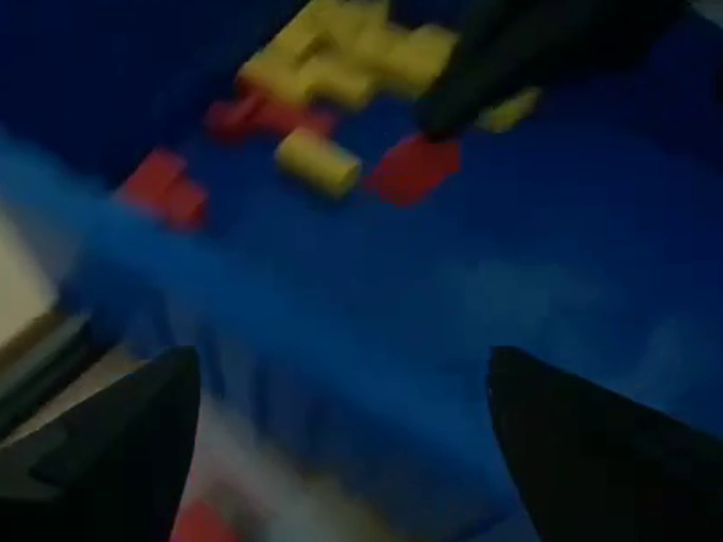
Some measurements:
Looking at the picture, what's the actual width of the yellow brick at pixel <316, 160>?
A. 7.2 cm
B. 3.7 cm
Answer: B.
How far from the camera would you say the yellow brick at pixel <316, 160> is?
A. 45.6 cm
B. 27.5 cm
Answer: A.
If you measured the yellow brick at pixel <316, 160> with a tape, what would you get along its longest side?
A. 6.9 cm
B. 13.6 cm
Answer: A.
